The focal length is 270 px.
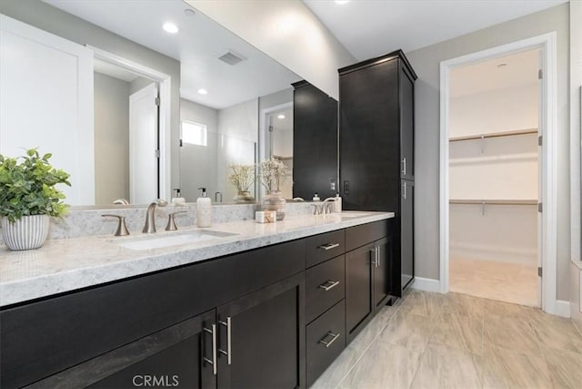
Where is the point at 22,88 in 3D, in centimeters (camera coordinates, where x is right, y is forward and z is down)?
(-101, 99, -39)

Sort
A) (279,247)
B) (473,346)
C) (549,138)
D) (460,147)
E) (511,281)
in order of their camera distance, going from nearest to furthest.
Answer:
(279,247) < (473,346) < (549,138) < (511,281) < (460,147)

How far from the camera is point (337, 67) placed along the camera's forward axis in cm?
295

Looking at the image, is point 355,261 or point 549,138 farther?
point 549,138

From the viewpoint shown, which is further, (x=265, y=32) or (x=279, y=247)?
(x=265, y=32)

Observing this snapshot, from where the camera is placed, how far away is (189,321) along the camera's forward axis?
0.82m

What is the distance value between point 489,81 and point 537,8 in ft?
5.20

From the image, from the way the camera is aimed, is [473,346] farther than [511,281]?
No

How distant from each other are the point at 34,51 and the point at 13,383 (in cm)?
115

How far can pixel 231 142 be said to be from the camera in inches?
71.9

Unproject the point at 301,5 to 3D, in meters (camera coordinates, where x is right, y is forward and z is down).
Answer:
(0.09, 2.34, -1.66)

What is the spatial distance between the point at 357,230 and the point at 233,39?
155 cm

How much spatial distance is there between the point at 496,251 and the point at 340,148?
3356mm

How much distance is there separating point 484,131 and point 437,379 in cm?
411

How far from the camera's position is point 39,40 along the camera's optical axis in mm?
1037

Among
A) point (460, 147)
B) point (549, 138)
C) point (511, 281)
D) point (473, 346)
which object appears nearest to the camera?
point (473, 346)

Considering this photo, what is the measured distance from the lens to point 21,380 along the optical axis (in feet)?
1.72

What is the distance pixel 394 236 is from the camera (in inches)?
103

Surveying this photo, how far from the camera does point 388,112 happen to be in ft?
8.52

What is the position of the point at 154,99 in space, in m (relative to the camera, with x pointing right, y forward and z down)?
(-0.73, 1.42, -0.50)

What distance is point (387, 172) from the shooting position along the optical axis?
2615 mm

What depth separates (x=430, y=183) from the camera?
2.97m

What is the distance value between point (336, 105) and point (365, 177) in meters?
0.86
